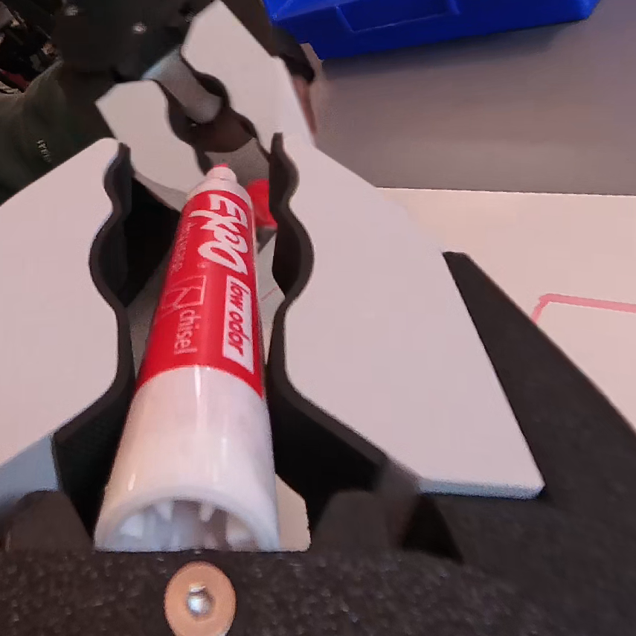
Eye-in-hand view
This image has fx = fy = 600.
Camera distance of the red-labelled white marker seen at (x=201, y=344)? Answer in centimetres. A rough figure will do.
Approx. 8 cm

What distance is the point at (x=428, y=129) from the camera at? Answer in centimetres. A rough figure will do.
Approx. 32 cm

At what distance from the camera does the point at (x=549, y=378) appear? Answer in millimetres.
Approx. 84 mm

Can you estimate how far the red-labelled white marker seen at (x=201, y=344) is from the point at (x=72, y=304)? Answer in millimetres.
Approx. 20 mm

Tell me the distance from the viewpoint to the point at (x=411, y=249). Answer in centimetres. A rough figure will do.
Approx. 10 cm

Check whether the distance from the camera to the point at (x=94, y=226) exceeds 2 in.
Yes

